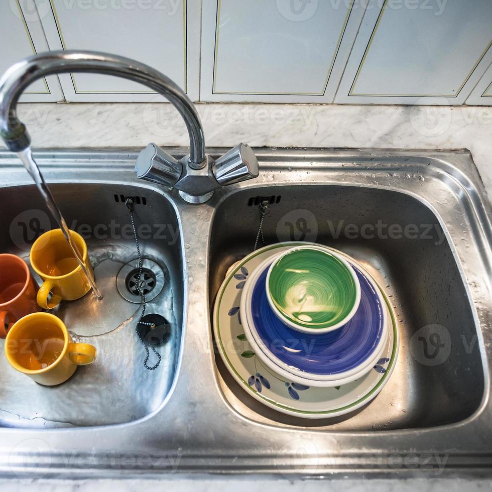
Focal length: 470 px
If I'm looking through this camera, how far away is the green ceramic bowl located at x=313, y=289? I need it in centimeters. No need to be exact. ~63 centimeters
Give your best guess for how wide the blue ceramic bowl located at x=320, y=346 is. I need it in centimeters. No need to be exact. ~17 centimeters
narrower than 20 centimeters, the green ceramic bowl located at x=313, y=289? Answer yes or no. Yes
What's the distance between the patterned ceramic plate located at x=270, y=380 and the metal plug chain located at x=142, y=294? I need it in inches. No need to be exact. ~10 inches
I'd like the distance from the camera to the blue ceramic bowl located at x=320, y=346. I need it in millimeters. ~601 millimeters
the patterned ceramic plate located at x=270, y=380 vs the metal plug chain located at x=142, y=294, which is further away The metal plug chain
